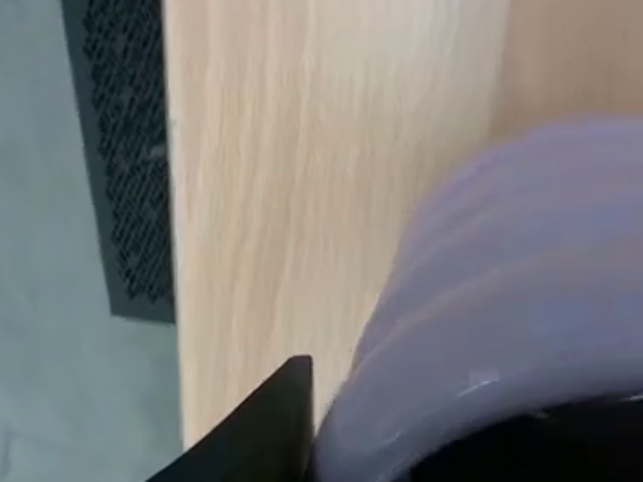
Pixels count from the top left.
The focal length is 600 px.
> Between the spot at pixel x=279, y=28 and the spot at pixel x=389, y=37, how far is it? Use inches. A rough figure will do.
1 inch.
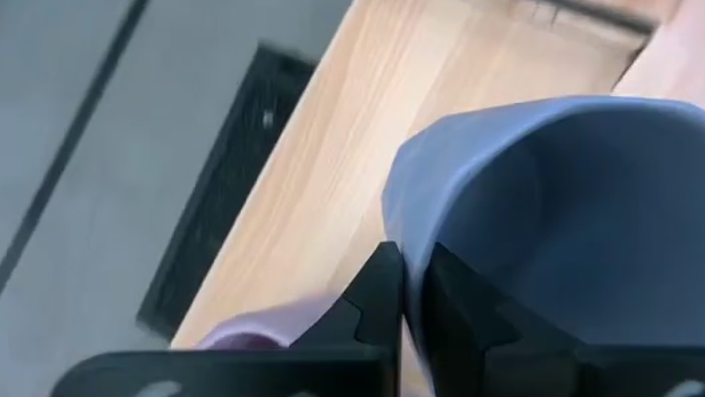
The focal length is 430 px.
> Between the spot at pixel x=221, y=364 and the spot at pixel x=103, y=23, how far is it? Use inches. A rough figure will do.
86 inches.
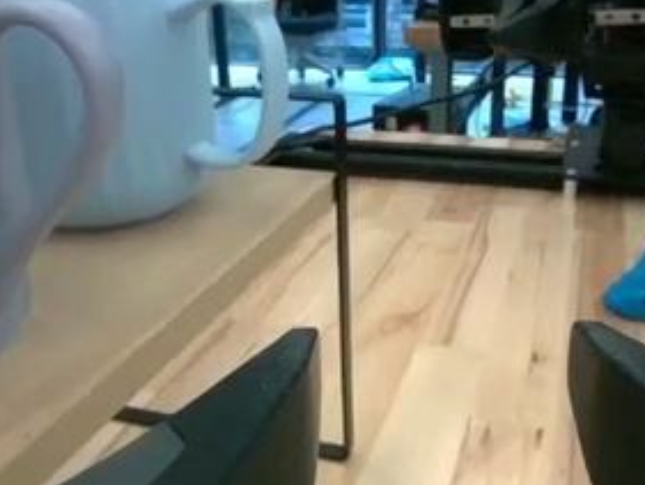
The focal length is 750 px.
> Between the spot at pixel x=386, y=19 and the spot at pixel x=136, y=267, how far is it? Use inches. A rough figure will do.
170 inches.
